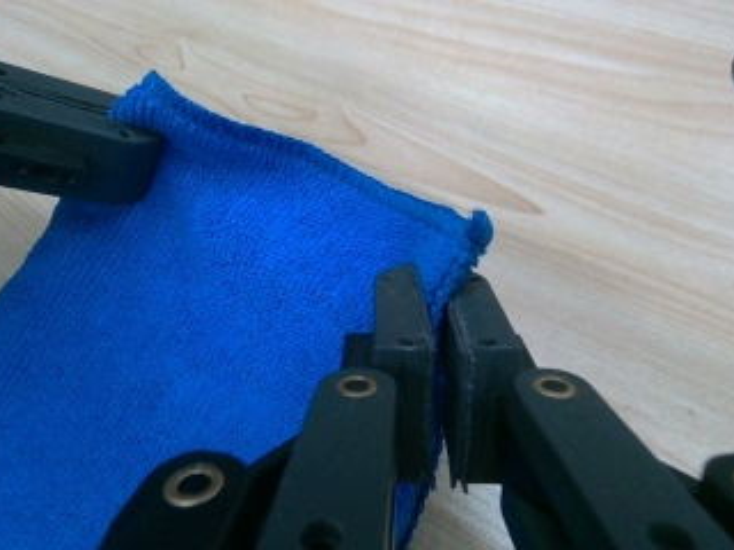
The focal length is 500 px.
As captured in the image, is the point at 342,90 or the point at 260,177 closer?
the point at 260,177

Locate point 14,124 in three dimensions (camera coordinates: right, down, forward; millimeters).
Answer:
(-84, -36, 121)

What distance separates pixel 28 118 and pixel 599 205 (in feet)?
0.552

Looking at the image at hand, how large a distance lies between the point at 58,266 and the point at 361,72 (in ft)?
0.458

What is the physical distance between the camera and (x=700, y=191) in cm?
16.6

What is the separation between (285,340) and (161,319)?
0.122 ft

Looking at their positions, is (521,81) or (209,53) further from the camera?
(209,53)

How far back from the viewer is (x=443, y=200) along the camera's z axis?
0.177 m

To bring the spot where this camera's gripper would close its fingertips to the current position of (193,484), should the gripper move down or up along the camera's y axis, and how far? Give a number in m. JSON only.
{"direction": "down", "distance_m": 0.017}

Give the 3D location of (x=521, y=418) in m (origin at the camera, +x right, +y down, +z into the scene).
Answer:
(0.020, 0.019, 0.065)

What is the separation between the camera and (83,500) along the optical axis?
119 millimetres

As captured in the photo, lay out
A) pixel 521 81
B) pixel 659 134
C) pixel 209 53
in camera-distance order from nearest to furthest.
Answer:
pixel 659 134 → pixel 521 81 → pixel 209 53

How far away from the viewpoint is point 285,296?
12.7 cm

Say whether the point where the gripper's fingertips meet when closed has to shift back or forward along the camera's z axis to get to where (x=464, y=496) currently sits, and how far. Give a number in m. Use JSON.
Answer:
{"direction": "forward", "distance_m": 0.020}

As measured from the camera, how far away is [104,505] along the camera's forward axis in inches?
4.69

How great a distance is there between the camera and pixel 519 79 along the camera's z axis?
0.659 feet

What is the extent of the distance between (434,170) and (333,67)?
73 mm

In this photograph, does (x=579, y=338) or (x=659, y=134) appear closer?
(x=579, y=338)

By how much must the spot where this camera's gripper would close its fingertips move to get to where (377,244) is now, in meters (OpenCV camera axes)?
(-0.010, -0.014, 0.007)

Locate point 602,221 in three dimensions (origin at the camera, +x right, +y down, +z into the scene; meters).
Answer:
(0.079, -0.018, 0.165)

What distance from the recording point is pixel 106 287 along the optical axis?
0.140m

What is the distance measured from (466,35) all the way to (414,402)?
0.630 ft

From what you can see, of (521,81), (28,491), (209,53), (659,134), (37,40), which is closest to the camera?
(28,491)

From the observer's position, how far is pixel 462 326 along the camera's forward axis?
83 mm

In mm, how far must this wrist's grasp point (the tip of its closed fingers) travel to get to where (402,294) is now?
22

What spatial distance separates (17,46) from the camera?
252mm

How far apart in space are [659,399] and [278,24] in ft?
0.726
